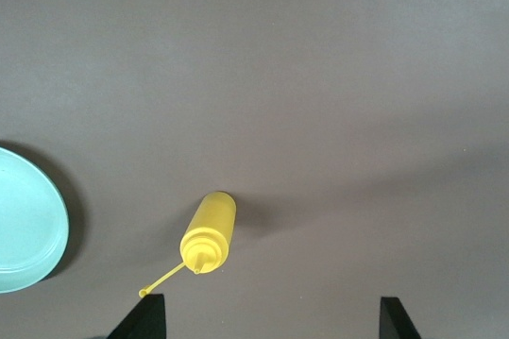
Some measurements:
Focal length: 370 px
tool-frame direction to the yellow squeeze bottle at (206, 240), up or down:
down
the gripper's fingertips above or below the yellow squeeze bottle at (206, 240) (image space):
below
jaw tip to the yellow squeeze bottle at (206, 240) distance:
208 millimetres
